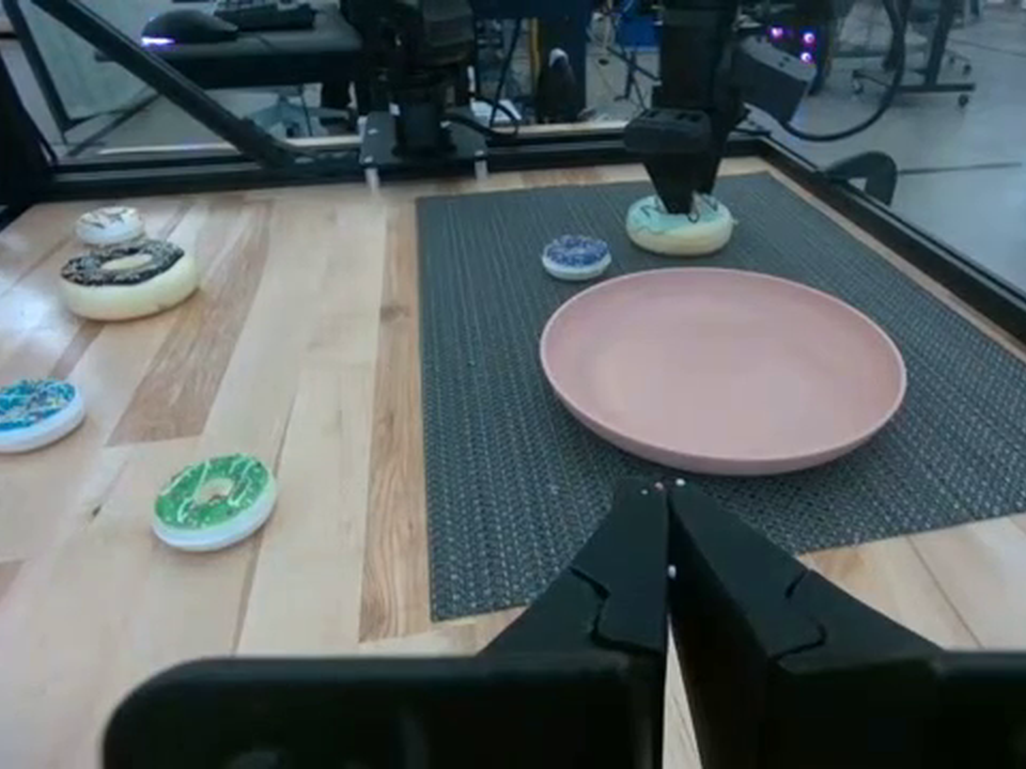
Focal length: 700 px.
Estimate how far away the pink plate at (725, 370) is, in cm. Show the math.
Actual span ≈ 18.6 cm
Opposite edges: (546, 372), (905, 372)
Span in pixels = 905 - 546 = 359 px
Depth = focal length × actual span / span in pixels = 700 × 18.6 / 359 = 36.3 cm
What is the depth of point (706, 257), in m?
0.543
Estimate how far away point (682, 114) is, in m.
0.490
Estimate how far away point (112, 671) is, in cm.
24.8
